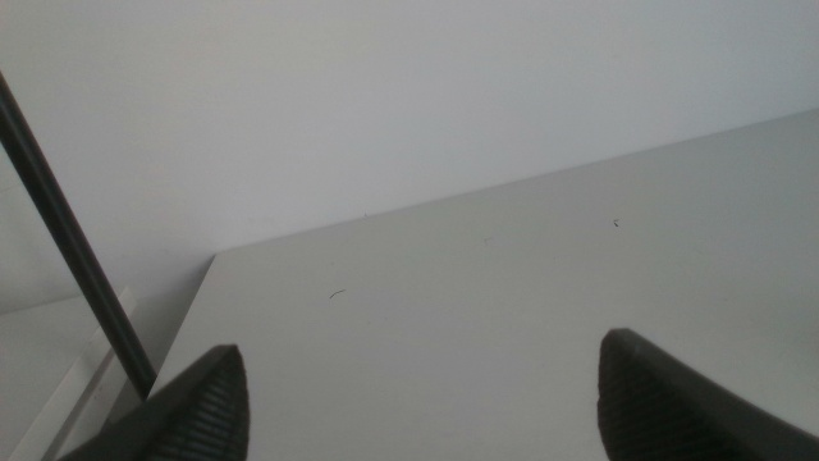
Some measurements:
Straight-line range from the fingertips to the dark vertical pole: three hundred seventy-six millimetres.
